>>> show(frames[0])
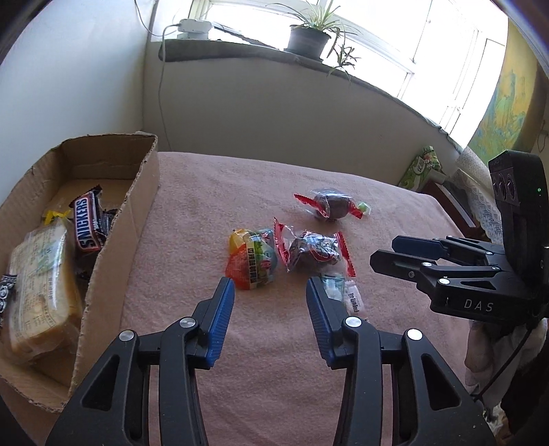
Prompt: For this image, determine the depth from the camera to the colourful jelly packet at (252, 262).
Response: 6.6 inches

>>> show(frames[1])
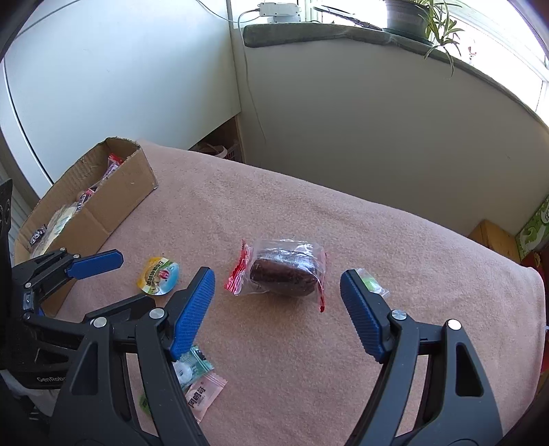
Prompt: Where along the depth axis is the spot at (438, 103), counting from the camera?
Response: 13.8 inches

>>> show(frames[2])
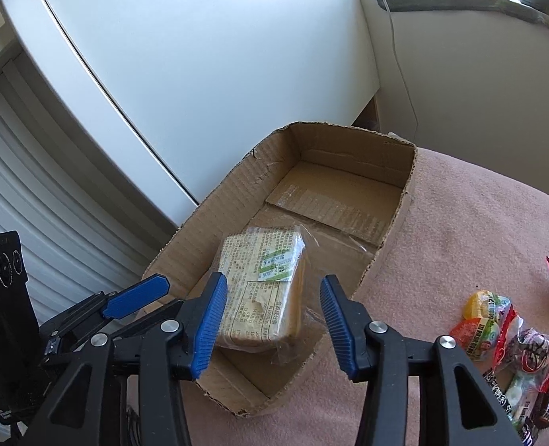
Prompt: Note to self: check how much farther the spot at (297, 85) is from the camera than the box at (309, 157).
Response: 2.5 inches

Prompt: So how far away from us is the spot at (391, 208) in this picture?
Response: 8.9 inches

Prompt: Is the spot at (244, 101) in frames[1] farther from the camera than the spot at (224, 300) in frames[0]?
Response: Yes

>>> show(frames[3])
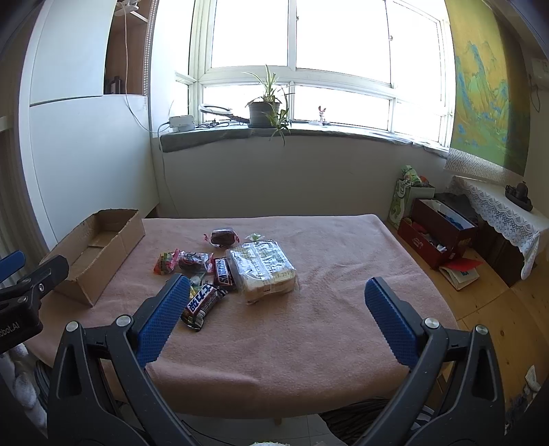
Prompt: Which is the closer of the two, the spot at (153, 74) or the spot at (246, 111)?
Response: The spot at (153, 74)

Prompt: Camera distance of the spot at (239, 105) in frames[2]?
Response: 11.9 inches

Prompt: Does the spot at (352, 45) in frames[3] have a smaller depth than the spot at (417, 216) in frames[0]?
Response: No

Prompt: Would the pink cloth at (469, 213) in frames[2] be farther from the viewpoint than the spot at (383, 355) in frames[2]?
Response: Yes

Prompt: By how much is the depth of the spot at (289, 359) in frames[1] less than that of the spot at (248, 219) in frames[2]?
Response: 6.2 inches

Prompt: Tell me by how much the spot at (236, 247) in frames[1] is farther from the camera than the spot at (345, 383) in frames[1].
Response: 3.2 inches

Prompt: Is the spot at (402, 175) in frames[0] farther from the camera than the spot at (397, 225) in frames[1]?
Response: Yes

